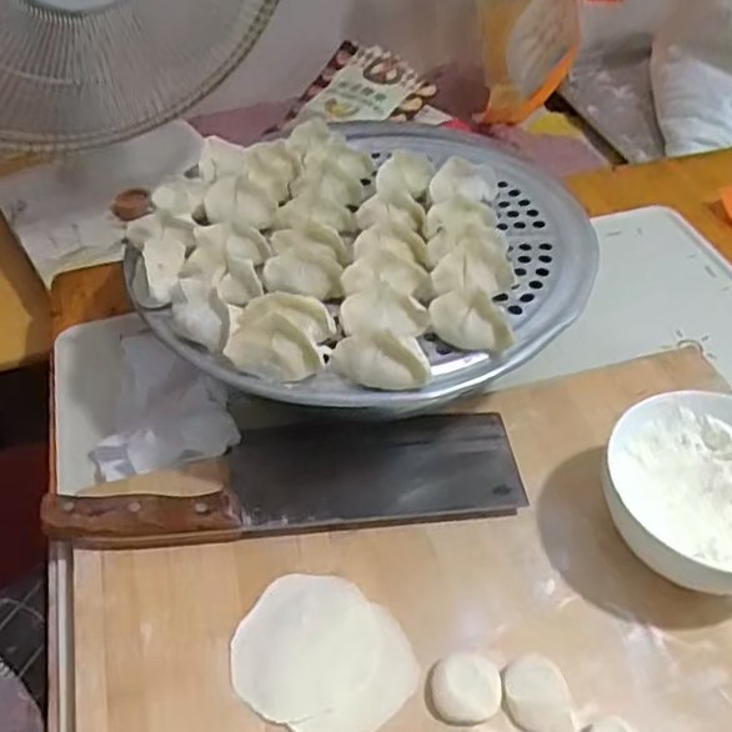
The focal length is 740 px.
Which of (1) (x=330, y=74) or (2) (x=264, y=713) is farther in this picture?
(1) (x=330, y=74)

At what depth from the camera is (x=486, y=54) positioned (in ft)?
3.165

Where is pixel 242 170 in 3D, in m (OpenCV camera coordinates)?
(-0.094, -0.149, 0.567)

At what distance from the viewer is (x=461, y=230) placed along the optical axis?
49.7cm

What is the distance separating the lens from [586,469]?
1.667 feet

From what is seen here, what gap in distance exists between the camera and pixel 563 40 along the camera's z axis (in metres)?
0.952

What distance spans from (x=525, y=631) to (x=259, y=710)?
0.157 m

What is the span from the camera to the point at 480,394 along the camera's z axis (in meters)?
0.554

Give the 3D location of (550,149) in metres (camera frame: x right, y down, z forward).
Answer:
(0.229, -0.269, 0.925)

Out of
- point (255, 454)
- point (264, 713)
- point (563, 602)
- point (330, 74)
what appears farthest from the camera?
point (330, 74)

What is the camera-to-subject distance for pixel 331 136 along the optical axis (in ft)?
2.054

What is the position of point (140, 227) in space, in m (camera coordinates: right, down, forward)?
(-0.161, -0.099, 0.532)

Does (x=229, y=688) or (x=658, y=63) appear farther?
(x=658, y=63)

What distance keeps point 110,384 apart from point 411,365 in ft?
0.966

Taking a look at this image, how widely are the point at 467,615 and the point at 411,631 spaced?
0.114 feet

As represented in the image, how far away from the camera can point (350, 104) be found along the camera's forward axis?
34.96 inches

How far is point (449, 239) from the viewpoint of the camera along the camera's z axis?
49.3cm

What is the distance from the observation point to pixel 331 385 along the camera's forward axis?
0.441 meters

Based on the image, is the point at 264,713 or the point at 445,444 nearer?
the point at 264,713

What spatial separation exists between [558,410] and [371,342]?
0.191 metres

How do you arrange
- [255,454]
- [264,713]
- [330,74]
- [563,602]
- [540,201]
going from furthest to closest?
[330,74] > [540,201] > [255,454] > [563,602] > [264,713]

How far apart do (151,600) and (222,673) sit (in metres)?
0.067

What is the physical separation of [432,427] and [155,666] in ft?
0.776
